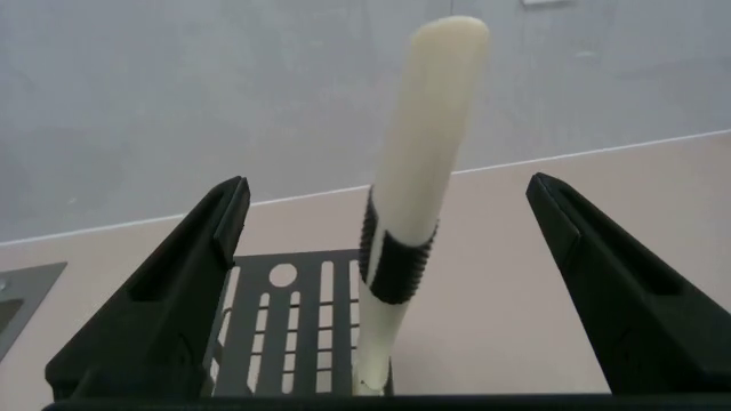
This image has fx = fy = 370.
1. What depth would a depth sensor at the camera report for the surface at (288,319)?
Around 20 centimetres
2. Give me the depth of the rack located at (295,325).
Around 20 centimetres
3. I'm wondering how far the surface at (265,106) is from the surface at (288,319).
Around 43 centimetres
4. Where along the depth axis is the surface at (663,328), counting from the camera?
Around 7 centimetres
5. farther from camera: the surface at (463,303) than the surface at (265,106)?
No
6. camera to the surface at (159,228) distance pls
Around 60 centimetres
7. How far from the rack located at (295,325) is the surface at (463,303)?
Around 31 centimetres
